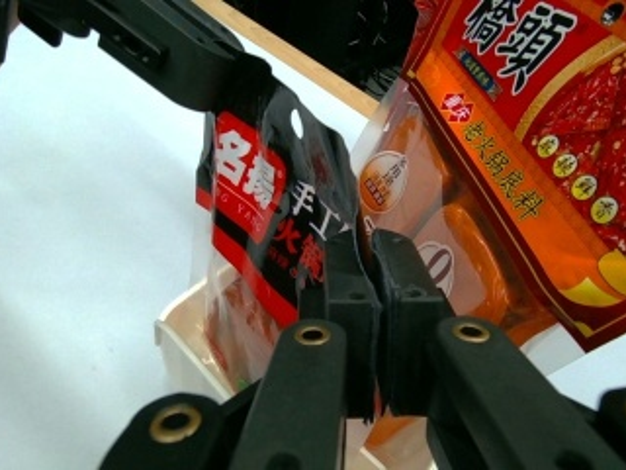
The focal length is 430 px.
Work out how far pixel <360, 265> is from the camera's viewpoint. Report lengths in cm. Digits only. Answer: 9.2
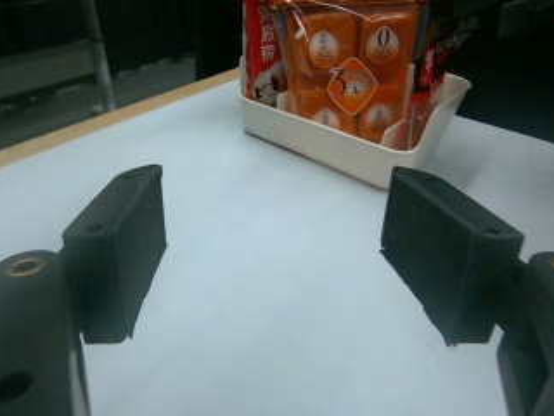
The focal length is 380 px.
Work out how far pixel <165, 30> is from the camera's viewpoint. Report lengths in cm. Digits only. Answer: 239.5
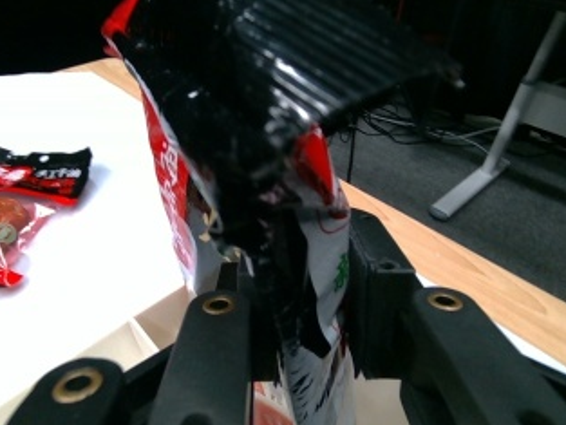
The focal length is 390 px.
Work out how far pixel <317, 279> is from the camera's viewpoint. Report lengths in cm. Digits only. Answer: 7.0
